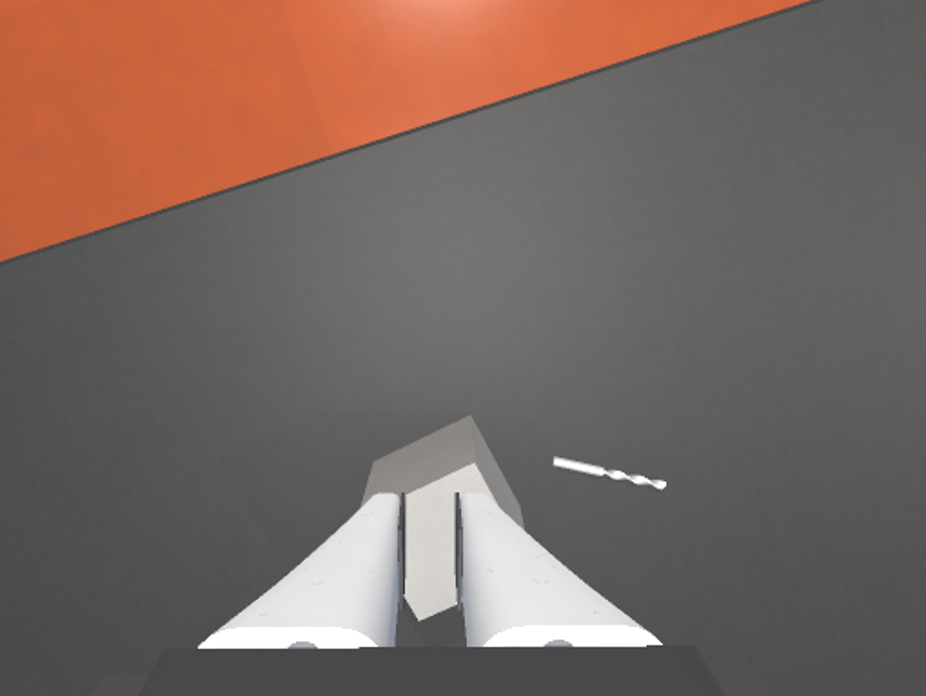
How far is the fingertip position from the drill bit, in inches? Approximately 6.9 inches.
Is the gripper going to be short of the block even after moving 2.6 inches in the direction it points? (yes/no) Yes.
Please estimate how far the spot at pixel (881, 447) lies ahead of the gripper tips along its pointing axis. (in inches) I'd say 5.7 inches.
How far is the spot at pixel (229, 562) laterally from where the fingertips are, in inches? Just about 3.9 inches left.
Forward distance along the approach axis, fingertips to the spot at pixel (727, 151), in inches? 5.8 inches from the fingertips.
